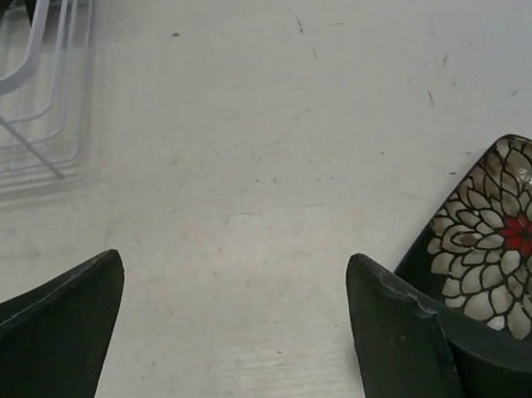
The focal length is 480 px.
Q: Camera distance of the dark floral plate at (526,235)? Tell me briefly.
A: From the viewpoint of this photo, the dark floral plate at (526,235) is 306 mm away.
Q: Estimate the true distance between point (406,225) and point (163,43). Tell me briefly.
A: Point (406,225) and point (163,43) sit about 266 mm from each other.
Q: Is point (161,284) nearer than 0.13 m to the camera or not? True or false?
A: false
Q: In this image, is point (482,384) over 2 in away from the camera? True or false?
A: true
